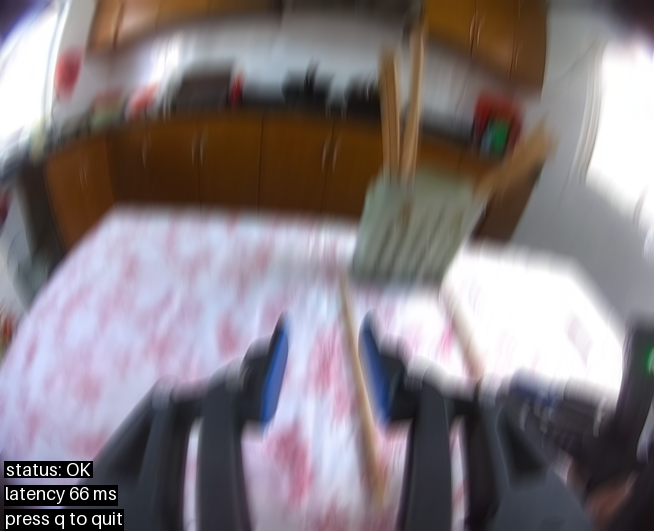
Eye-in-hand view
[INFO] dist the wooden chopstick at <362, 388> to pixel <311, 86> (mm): 1494
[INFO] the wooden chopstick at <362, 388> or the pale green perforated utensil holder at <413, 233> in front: wooden chopstick
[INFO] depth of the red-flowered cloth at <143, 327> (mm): 204
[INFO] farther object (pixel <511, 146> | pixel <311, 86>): pixel <511, 146>
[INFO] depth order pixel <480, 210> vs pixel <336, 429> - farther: pixel <480, 210>
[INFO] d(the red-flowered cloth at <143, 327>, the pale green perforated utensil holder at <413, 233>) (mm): 308
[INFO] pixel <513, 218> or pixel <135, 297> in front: pixel <135, 297>
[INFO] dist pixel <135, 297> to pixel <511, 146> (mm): 2263
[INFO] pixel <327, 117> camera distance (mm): 1156
